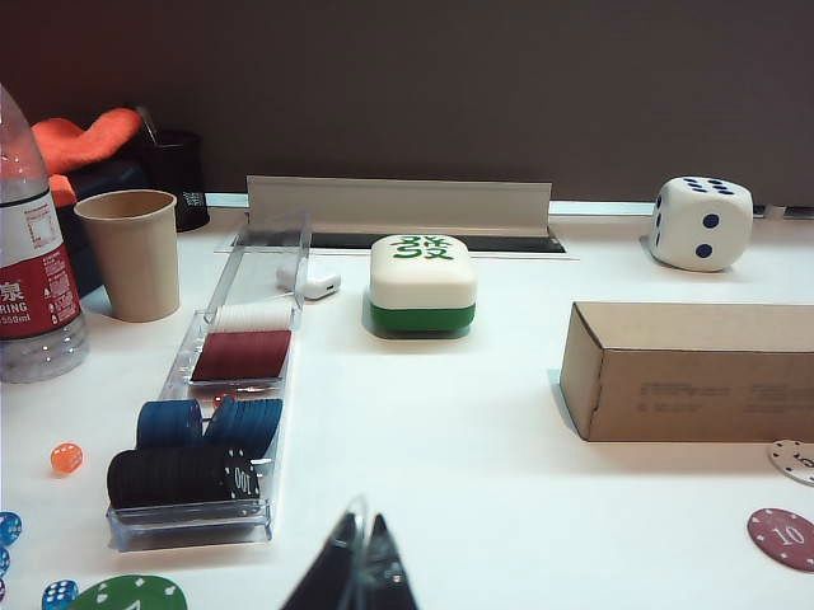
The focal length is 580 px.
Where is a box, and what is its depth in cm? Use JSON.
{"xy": [693, 369], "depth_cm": 34.2}
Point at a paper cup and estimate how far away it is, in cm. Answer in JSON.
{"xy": [131, 252], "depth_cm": 45.0}
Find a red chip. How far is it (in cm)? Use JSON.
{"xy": [782, 538], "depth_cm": 29.9}
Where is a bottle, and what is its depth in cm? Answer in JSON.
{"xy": [32, 254], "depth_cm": 37.1}
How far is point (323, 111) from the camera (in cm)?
69.2
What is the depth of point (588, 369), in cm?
35.7
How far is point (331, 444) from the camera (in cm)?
35.6
